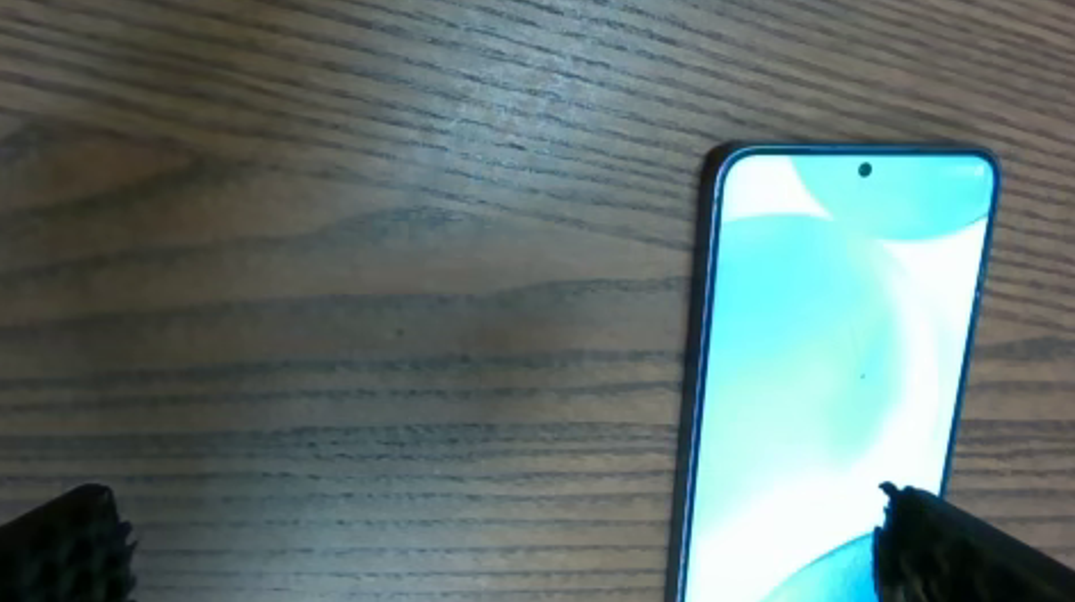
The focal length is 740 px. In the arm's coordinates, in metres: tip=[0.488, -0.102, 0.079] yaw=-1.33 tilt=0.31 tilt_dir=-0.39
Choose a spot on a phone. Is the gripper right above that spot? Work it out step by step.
Phone: at (843, 229)
Going straight down, the gripper lands at: (414, 339)
Offset right in the picture ≈ 0.100 m
Offset up in the picture ≈ 0.027 m
Picture right, in the arm's axes = (cos(yaw), sin(yaw)) = (cos(-1.33), sin(-1.33)) = (0.238, -0.971)
Picture up, in the arm's axes = (-sin(yaw), cos(yaw)) = (0.971, 0.238)
Move = offset right × picture right + offset up × picture up = 0.100 × (0.238, -0.971) + 0.027 × (0.971, 0.238) = (0.050, -0.091) m
Target = tip + move = (0.488, -0.102) + (0.050, -0.091) = (0.538, -0.193) m
Length of the move = √(0.050² + (-0.091)²) = 0.104 m
Lined up (within 0.02 m)? 0.104 ≥ 0.02, so no
